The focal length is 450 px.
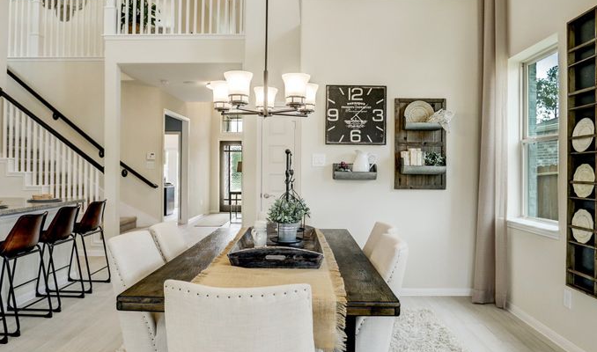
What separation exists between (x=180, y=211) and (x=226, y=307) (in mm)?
8691

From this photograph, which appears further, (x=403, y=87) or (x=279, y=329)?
(x=403, y=87)

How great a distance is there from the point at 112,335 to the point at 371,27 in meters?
3.37

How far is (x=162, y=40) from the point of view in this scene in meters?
6.00

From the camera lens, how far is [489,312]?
3732 millimetres

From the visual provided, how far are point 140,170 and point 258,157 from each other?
11.5 feet

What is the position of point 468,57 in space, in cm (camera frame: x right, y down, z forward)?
(160, -111, 416)

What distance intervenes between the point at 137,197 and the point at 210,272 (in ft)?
20.9

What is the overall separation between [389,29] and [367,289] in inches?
119

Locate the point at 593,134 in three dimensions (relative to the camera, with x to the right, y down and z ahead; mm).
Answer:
(1763, -250, 2644)

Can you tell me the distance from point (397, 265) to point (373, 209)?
6.91 feet

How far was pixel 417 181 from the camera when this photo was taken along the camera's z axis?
4.16m

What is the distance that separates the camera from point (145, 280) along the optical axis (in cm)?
195

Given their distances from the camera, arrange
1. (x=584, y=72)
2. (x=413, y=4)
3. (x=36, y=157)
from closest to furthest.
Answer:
(x=584, y=72), (x=413, y=4), (x=36, y=157)

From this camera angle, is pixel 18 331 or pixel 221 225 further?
pixel 221 225

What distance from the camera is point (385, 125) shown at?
416cm

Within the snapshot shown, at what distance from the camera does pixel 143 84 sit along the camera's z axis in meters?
7.97

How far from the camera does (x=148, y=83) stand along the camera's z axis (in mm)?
7440

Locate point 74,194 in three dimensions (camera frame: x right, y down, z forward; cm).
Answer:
(-303, 24, 615)

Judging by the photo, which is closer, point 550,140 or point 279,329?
point 279,329

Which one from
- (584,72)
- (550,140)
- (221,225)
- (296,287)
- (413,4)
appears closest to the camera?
(296,287)

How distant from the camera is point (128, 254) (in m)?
2.14

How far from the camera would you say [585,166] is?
9.03ft
